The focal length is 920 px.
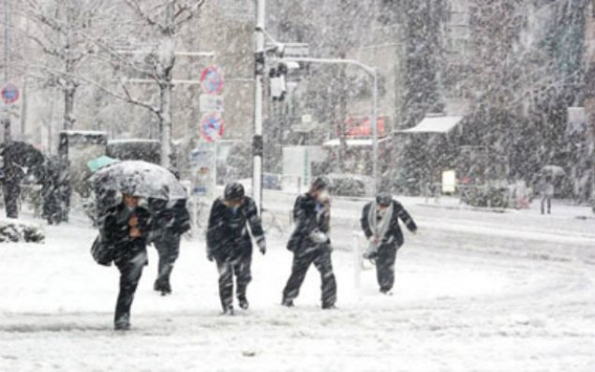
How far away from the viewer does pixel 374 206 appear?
43.8 feet

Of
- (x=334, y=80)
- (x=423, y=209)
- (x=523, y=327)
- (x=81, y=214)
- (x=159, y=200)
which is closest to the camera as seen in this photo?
(x=523, y=327)

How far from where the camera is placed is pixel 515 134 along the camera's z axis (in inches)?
1789

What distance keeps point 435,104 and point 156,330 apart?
4242cm

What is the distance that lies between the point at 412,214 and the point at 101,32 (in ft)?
44.7

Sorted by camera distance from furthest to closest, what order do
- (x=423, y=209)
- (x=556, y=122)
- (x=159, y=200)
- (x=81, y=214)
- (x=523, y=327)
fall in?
(x=556, y=122) → (x=423, y=209) → (x=81, y=214) → (x=159, y=200) → (x=523, y=327)

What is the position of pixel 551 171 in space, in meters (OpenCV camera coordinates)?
(10.58, -0.62, 38.31)

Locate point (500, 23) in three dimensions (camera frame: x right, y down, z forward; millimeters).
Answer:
(9595, -7650, 43375)

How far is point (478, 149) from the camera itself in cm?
4625

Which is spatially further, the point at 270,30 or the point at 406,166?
the point at 270,30

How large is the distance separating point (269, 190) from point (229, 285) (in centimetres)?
3952

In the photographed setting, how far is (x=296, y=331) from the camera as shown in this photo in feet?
31.6

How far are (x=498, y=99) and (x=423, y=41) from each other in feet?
25.5

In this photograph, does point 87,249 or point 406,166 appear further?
point 406,166

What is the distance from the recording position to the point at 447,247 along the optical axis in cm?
2108

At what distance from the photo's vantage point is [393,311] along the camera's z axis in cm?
1133

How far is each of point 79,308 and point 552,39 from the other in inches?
1521

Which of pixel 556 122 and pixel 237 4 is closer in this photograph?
pixel 237 4

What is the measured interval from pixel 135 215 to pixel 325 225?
9.68 ft

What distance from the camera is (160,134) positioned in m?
20.8

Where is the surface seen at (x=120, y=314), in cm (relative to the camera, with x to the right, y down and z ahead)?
(-185, 134, 959)

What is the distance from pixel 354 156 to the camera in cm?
5244

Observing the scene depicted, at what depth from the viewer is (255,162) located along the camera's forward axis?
1962 centimetres
